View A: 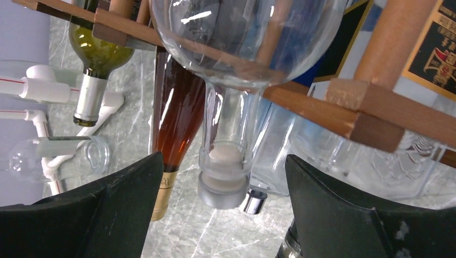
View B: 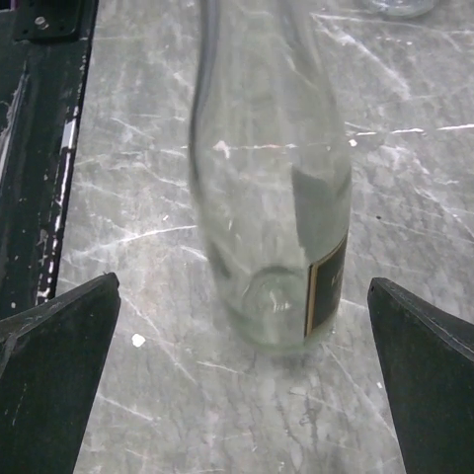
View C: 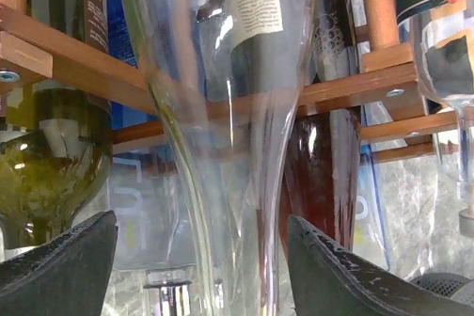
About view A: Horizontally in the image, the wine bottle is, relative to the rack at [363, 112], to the left.
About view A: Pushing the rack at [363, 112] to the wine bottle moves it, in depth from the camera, farther
